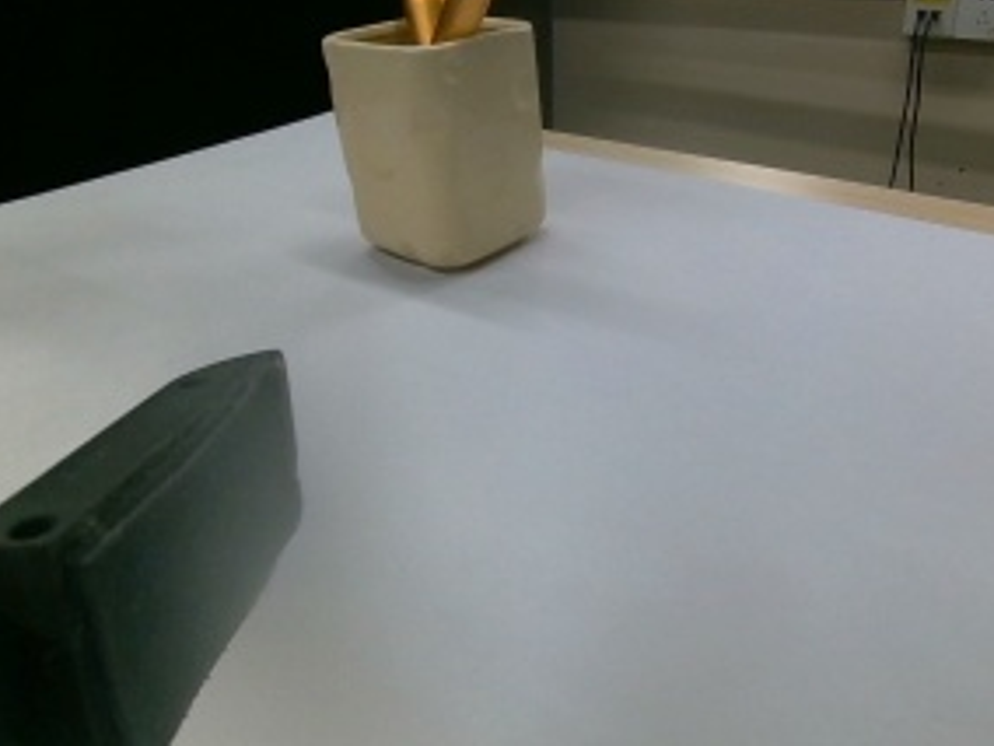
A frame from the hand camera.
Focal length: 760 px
breadth of the cream square cup:
0.10 meters
lens-to-gold ferrule located at (467, 1) distance:
0.38 meters
